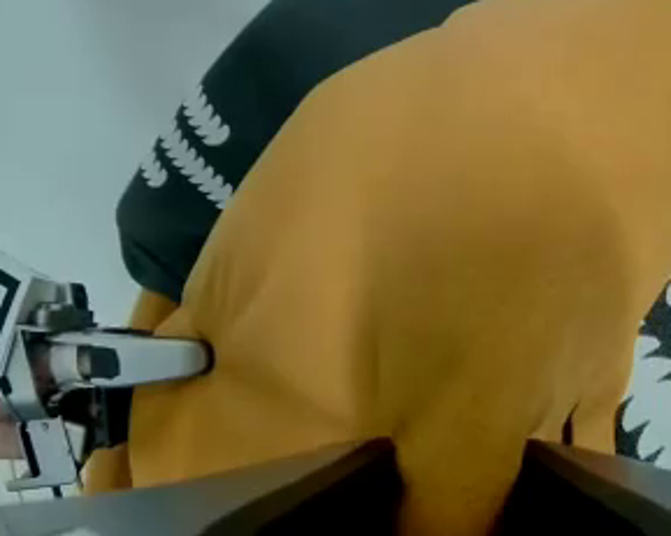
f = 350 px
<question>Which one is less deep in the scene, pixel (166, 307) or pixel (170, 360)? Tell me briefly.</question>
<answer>Pixel (170, 360) is the nearer one.</answer>
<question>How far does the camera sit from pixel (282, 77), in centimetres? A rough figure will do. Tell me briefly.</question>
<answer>The camera is 44 cm from pixel (282, 77).</answer>
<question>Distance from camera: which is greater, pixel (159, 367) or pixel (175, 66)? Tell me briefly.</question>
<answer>The farther one is pixel (175, 66).</answer>
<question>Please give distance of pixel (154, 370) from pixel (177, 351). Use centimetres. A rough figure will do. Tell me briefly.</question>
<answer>About 2 cm.</answer>
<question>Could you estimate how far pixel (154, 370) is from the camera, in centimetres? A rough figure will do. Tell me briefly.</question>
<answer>I'd estimate 23 cm.</answer>
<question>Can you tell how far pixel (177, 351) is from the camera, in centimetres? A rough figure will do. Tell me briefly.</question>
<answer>It's about 24 cm away.</answer>
